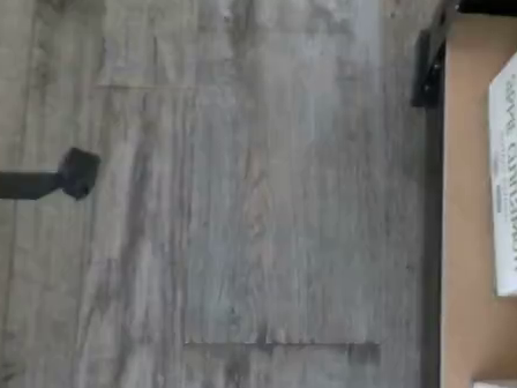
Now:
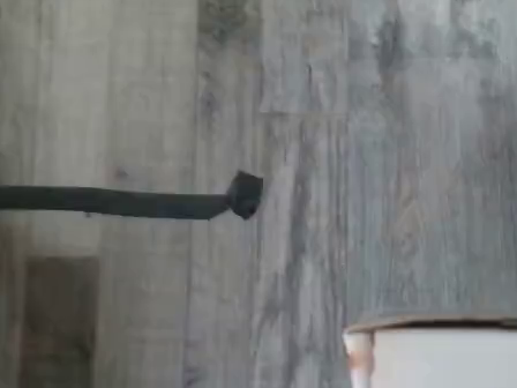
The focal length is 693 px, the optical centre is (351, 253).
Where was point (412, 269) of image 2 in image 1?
[260, 254]
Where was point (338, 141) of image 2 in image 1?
[184, 117]
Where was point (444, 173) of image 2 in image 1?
[297, 154]
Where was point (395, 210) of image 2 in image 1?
[243, 191]
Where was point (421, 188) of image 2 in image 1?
[272, 169]
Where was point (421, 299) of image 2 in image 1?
[269, 286]
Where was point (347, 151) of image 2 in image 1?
[194, 128]
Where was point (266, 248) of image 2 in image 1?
[99, 231]
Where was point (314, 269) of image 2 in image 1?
[152, 253]
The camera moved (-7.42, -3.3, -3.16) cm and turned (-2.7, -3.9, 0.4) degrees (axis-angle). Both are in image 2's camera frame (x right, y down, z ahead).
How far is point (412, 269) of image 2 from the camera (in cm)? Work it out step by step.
In image 1: (260, 254)
Lens distortion: small
Corrected for the turn = (260, 254) rotated by (2.7, 3.9, -0.4) degrees = (307, 222)
Shift in x = 307 − 412 = -105 px
Pixels from centre = 307 − 351 = -44 px
Depth = (focal length × move right − pixels from centre × move ahead) ÷ shift = (693 × (-7.42) − (-44) × (-3.16)) ÷ (-105) = (-5142.06 − 139.04) ÷ (-105) = -5281.1 ÷ (-105) = 50.3 cm
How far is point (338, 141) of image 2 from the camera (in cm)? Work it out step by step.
In image 1: (184, 117)
Lens distortion: small
Corrected for the turn = (184, 117) rotated by (2.7, 3.9, -0.4) degrees = (231, 86)
Shift in x = 231 − 338 = -107 px
Pixels from centre = 231 − 351 = -120 px
Depth = (focal length × move right − pixels from centre × move ahead) ÷ shift = (693 × (-7.42) − (-120) × (-3.16)) ÷ (-107) = (-5142.06 − 379.2) ÷ (-107) = -5521.26 ÷ (-107) = 51.6 cm
